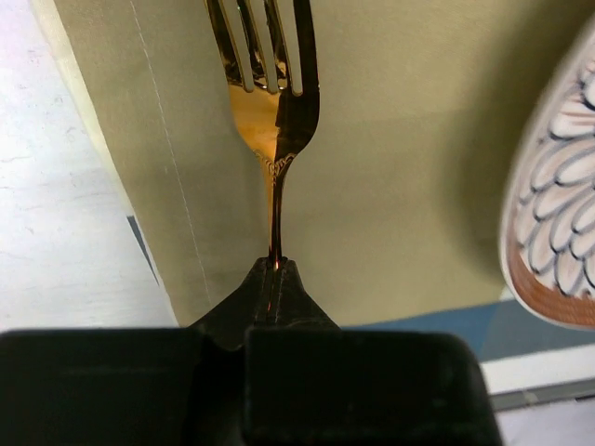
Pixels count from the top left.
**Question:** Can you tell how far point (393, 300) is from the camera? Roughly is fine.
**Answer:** 8 inches.

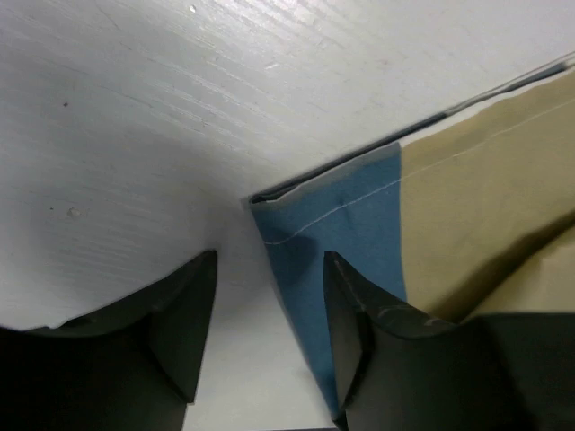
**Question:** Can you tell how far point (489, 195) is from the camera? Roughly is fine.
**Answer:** 7 inches.

